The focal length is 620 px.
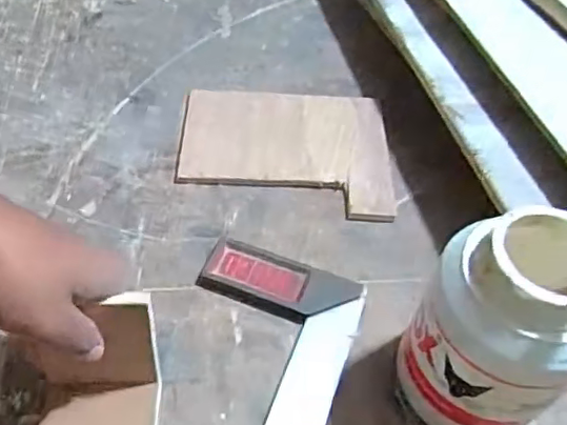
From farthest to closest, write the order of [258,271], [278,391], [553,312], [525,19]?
[525,19] → [258,271] → [278,391] → [553,312]

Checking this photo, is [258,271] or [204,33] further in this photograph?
[204,33]

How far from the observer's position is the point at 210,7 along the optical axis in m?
0.715

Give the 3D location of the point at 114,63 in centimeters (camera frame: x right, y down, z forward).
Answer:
(-17.9, -15.8, 64.0)

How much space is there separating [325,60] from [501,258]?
0.402 metres

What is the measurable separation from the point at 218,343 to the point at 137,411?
0.253ft

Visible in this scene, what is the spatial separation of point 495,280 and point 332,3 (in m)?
0.491

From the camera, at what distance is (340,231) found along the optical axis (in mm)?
529

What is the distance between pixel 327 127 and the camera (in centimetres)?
57.9

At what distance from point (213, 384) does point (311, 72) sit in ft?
1.173

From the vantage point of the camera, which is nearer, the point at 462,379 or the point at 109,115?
the point at 462,379

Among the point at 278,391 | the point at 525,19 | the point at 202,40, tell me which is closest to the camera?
the point at 278,391

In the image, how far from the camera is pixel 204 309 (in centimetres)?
47.2

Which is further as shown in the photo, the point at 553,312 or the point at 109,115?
the point at 109,115

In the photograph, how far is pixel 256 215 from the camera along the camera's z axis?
0.532 meters

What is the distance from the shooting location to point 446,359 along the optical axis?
369mm

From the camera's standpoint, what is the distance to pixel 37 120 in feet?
1.913

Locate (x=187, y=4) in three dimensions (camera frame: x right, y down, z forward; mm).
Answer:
(-114, -247, 722)

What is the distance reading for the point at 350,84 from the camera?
0.655 meters

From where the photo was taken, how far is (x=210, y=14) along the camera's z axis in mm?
707

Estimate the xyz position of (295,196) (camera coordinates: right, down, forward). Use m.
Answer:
(0.010, -0.014, 0.546)

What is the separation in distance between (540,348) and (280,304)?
0.201 metres

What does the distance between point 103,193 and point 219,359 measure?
0.616ft
